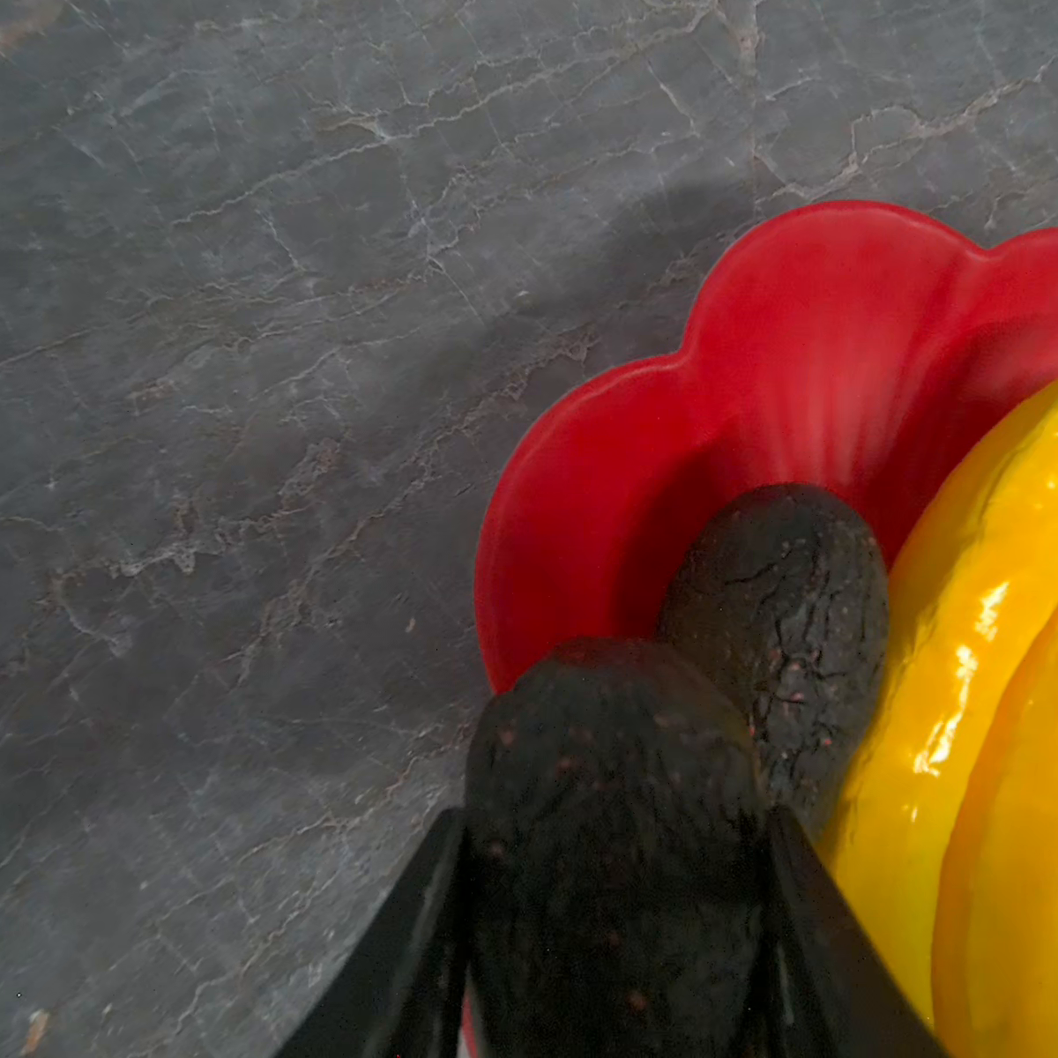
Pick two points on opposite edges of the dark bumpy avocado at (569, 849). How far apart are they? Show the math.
True size: about 4.0 cm
Opposite edges: (467, 849), (757, 849)
Apparent size = 757 - 467 = 290 px
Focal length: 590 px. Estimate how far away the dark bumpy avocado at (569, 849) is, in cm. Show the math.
Distance = focal length * true size / apparent size = 590 * 4.0 / 290 = 8.1 cm
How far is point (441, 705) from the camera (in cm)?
16.5
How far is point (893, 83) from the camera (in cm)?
22.4
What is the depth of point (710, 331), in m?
0.14
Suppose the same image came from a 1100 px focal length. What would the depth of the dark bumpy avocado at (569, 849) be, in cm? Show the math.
Distance = focal length * true size / apparent size = 1100 * 4.0 / 290 = 15.2 cm
